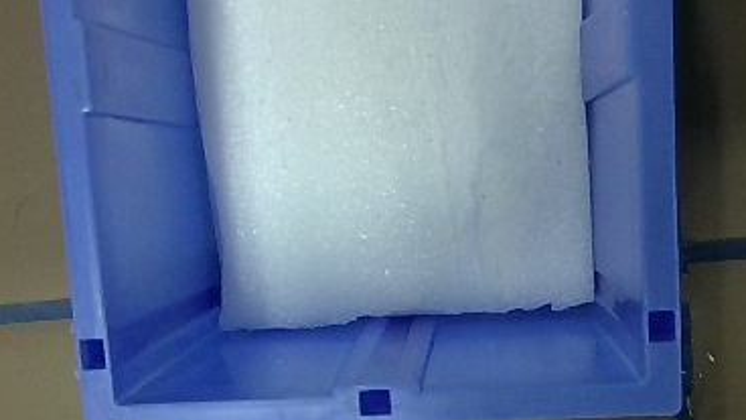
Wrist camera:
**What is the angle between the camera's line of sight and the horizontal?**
Approx. 84 degrees

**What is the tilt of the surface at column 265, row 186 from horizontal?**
Approx. 0 degrees

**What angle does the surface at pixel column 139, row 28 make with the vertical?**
Approx. 4 degrees

